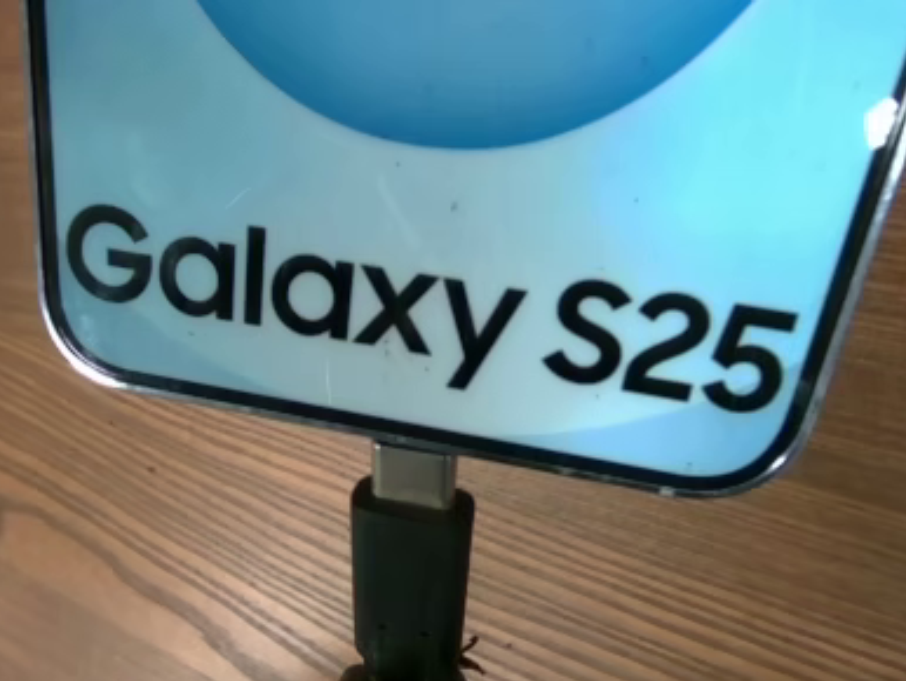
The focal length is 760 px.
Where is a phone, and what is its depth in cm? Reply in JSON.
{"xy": [472, 226], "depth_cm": 6.1}
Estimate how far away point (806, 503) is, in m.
0.28
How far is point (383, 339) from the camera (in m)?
0.07
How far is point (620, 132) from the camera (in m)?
0.06
